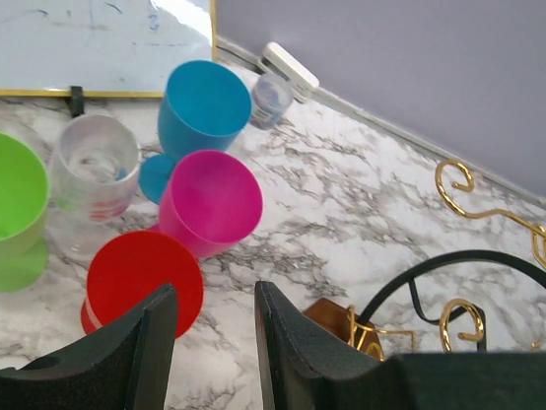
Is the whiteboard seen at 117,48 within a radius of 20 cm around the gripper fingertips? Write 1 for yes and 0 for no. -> 0
